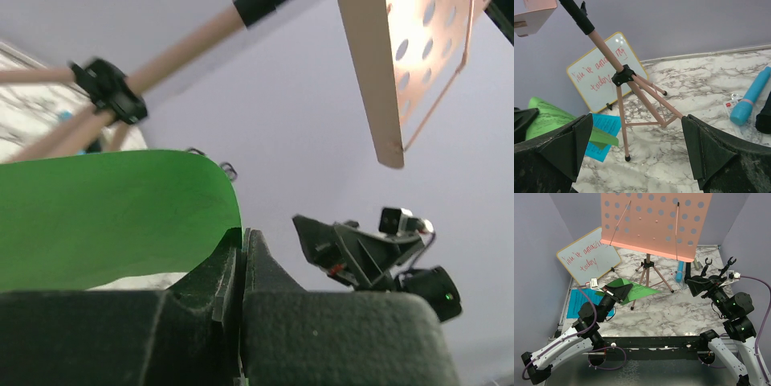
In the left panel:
i need the depth for point [418, 140] 76.5 cm.
i need the depth for point [194, 101] 96.8 cm.
i need the depth for point [470, 320] 69.9 cm.
i need the depth for point [416, 225] 44.7 cm.
i need the depth for point [3, 129] 49.7 cm.
i need the depth for point [209, 25] 26.7 cm.
